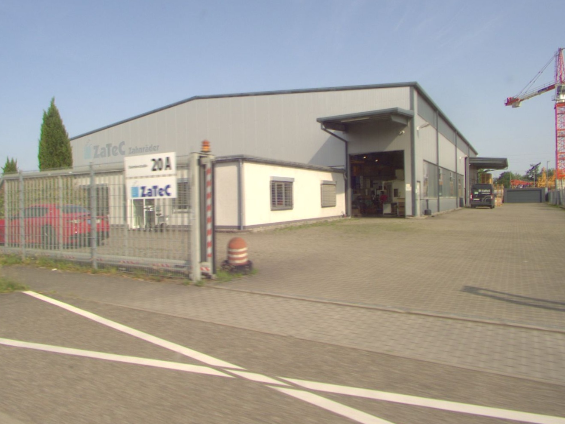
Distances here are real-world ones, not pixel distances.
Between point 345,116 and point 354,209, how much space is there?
9094mm

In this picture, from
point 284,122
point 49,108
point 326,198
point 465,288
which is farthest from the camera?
point 284,122

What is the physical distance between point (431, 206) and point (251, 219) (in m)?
17.4

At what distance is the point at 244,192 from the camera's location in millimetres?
17102

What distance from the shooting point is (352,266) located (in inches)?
351

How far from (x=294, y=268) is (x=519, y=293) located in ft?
12.4

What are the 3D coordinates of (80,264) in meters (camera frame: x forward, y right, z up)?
(8.70, -4.32, -1.09)

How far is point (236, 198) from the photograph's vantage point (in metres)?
17.3

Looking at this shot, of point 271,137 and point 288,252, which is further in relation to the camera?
point 271,137

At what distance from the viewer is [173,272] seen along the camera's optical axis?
7362mm

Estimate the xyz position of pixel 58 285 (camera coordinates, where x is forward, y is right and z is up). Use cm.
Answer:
(691, -384, -121)

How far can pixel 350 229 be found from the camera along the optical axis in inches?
734

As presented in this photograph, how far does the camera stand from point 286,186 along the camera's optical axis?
801 inches

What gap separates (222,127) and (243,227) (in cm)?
1678

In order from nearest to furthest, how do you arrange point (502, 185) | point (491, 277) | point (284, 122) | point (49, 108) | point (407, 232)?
point (491, 277) → point (407, 232) → point (49, 108) → point (284, 122) → point (502, 185)

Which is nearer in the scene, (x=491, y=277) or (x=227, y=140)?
(x=491, y=277)

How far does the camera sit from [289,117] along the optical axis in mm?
29454

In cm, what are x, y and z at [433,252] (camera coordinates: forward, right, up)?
(1133, 386, -100)

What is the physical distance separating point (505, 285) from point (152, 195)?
238 inches

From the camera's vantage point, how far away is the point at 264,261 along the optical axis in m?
9.63

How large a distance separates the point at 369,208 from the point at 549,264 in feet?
97.3

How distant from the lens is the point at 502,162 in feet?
183
